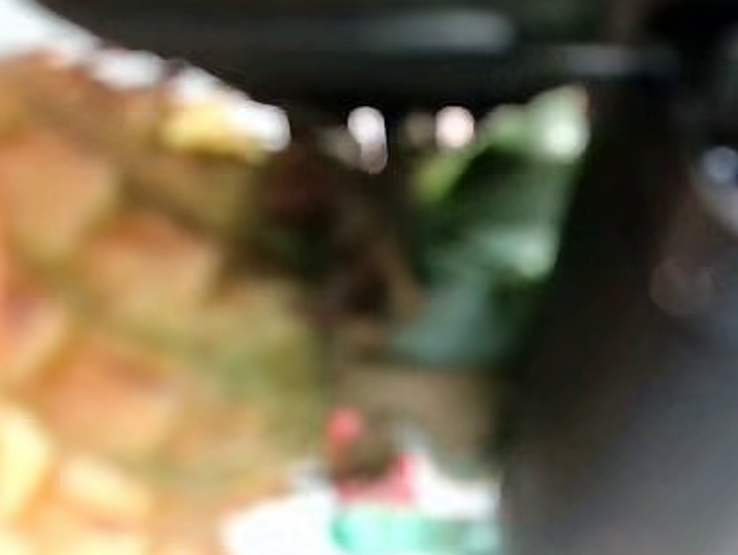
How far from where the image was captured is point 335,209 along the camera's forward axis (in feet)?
0.294

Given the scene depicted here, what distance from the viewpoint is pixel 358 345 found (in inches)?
3.38

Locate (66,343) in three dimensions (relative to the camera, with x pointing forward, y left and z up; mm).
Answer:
(75, 35, -8)

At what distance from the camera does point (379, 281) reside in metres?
0.086

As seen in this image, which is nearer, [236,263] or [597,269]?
[597,269]

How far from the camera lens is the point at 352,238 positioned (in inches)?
3.47

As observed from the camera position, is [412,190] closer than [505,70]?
No

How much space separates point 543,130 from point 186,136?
0.168 feet

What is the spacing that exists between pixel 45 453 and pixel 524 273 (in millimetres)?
65

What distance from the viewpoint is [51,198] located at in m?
0.075

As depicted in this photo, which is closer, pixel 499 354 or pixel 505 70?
pixel 505 70

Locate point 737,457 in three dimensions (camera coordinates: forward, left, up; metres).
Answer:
(0.056, -0.038, -0.019)

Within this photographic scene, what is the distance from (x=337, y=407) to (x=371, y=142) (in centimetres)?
4.1

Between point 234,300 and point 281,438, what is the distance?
0.021 metres

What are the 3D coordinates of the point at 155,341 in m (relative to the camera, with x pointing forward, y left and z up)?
(0.077, 0.026, -0.008)

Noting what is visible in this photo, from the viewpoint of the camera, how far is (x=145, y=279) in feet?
0.248

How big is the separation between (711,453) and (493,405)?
0.032m

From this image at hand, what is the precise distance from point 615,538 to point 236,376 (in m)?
0.052

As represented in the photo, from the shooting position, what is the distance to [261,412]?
8.3cm

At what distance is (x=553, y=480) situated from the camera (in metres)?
0.070

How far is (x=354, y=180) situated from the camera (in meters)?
0.092
